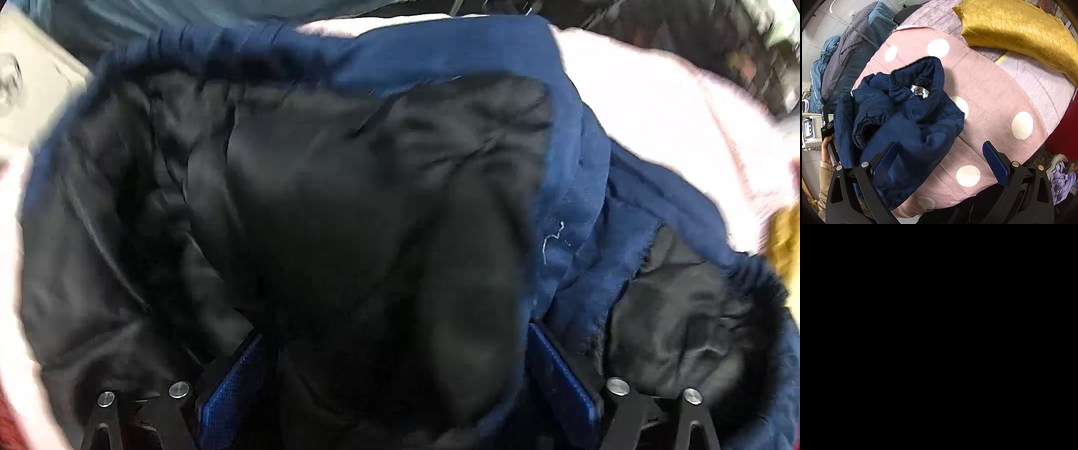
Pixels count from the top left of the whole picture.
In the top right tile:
> I'm trying to figure out if the crumpled navy jacket at (908, 130) or the pink sheet at (992, 103) is closer to the camera. Which?
a. the pink sheet
b. the crumpled navy jacket
b
> What depth does the camera see pixel (941, 92) at?
a. 43.6 centimetres
b. 20.1 centimetres
b
> How far back from the lens is pixel (957, 97)?
a. 25.0 centimetres
b. 17.5 centimetres
a
> Can you estimate how far pixel (883, 79) is from the crumpled navy jacket at (908, 130)?
a. 31.8 centimetres
b. 22.4 centimetres
c. 15.8 centimetres
b
